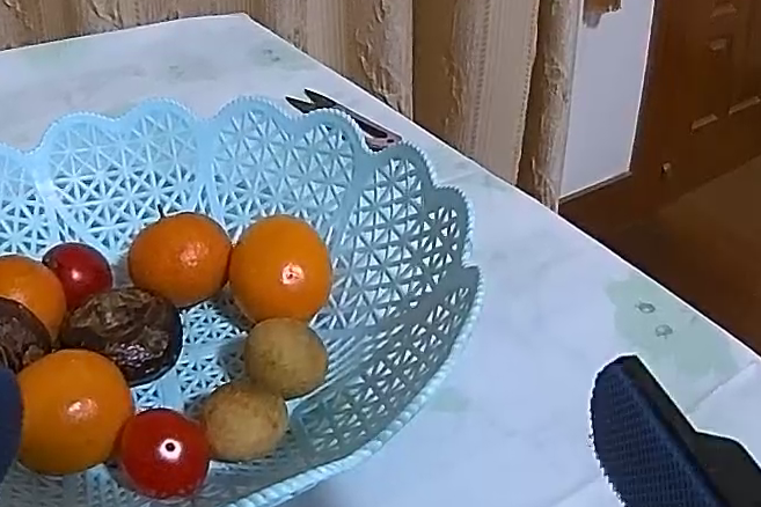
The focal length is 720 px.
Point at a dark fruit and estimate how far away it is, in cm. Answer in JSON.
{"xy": [131, 325], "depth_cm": 22.7}
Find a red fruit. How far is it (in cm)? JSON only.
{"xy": [163, 450], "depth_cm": 18.1}
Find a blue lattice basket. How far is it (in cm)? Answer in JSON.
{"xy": [99, 178], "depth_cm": 30.4}
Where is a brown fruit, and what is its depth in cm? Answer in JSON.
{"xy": [247, 419], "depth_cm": 19.5}
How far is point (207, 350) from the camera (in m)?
0.248
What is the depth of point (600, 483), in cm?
18.9
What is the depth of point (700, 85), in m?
1.508
